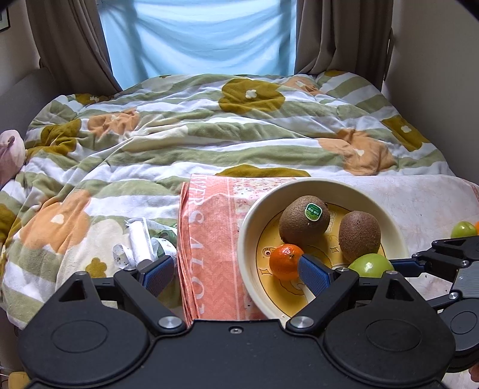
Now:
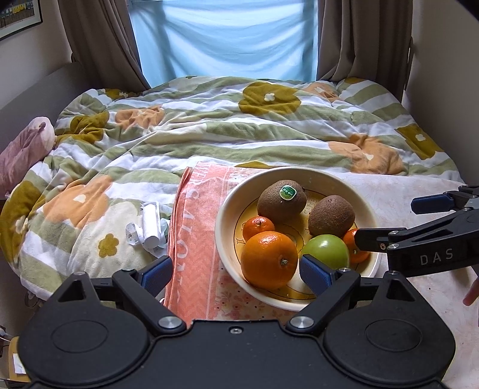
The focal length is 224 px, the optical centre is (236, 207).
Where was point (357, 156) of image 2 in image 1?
[348, 153]
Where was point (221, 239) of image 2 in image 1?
[247, 273]
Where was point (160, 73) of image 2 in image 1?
[131, 74]
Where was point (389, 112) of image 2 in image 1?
[372, 104]
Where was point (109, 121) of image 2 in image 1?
[82, 129]
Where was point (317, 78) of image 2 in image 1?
[296, 72]
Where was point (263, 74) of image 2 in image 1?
[239, 69]
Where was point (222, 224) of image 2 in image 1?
[245, 254]
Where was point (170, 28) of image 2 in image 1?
[142, 26]
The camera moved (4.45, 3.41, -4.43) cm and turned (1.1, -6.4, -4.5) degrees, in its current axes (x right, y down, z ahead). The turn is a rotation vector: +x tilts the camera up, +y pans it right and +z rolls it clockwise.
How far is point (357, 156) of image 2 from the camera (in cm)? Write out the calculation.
Match in image 1: (348, 153)
Lens distortion: too large to triangulate
Estimated depth: about 62.6 cm
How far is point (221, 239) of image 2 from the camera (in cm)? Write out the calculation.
Match in image 1: (247, 273)
Lens distortion: small
Corrected for the turn = (247, 273) rotated by (-1.1, 6.4, 4.5) degrees = (267, 280)
Shift in x = 267 - 221 = 46 px
Pixels from centre = 267 - 236 = 31 px
Depth = (focal length * move right - pixels from centre * move ahead) / shift = (224 * 4.45 - 31 * (-4.43)) / 46 = (996.8 - (-137.33)) / 46 = 1134.13 / 46 = 24.7 cm
